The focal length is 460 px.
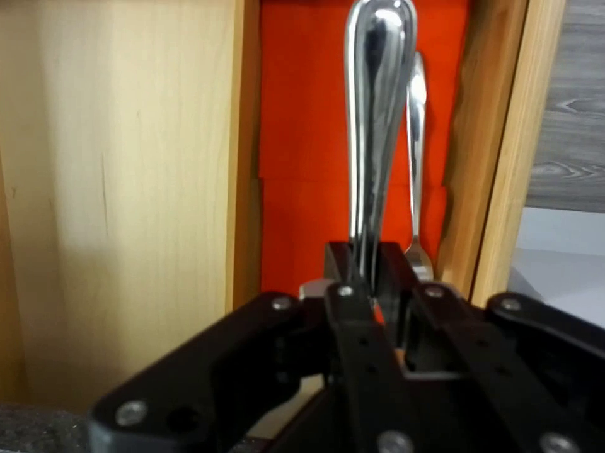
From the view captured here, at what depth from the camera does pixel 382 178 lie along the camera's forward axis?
0.163 metres

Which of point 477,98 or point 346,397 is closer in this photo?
point 346,397

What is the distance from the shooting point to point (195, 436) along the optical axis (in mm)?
85

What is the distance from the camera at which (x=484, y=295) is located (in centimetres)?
28.7

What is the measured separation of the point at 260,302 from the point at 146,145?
0.267 meters

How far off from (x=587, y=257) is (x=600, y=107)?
820 mm

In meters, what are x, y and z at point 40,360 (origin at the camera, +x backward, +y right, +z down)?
(-0.415, -0.241, 0.123)

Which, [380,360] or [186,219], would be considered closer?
[380,360]

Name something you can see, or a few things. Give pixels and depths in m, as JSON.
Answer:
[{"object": "knife", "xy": [375, 132], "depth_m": 0.157}, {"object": "red-orange liner", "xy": [304, 112], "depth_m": 0.319}]

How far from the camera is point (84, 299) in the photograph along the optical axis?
0.393 m

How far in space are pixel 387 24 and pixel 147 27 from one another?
23.9 cm

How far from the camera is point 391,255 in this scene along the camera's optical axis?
0.158 m

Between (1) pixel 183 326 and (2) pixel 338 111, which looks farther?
(1) pixel 183 326

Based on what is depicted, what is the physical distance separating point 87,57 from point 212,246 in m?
0.168

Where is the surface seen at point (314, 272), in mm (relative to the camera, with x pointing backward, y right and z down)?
(-356, 9, 35)

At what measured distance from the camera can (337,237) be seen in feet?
1.133

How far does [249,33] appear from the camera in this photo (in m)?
0.280

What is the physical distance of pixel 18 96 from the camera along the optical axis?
0.346m
